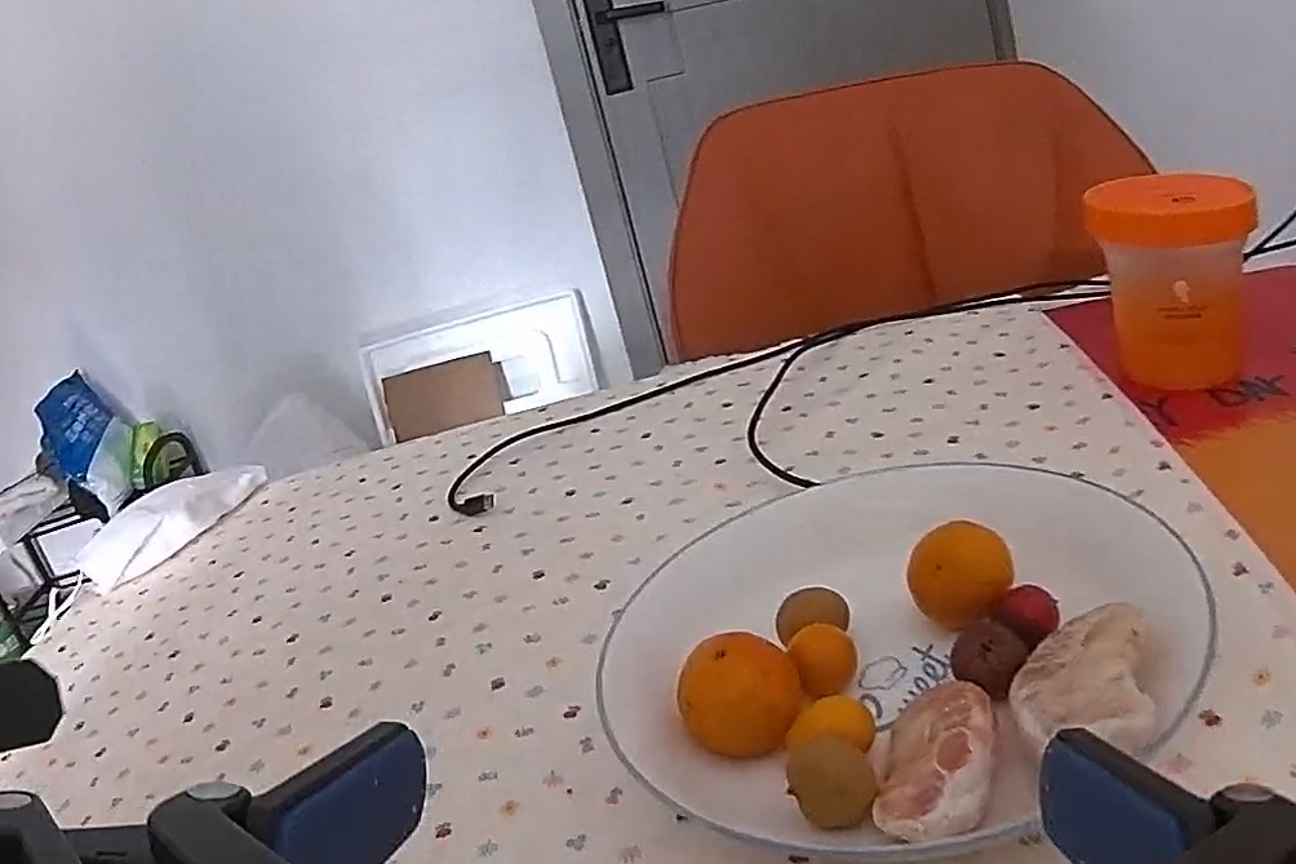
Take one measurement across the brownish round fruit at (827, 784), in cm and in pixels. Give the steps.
Actual size ≈ 2.4 cm
Opposite edges: (795, 797), (872, 767)
Apparent size = √((872 − 795)² + (797 − 767)²) = 83 px
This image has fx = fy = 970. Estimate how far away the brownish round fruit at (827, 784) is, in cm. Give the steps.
Depth = focal length × actual size / apparent size = 970 × 2.4 / 83 = 28.0 cm
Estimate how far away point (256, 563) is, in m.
0.57
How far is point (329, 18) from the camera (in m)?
1.57
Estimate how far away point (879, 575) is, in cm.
38.3
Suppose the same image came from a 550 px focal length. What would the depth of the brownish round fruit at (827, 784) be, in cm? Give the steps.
Depth = focal length × actual size / apparent size = 550 × 2.4 / 83 = 15.9 cm
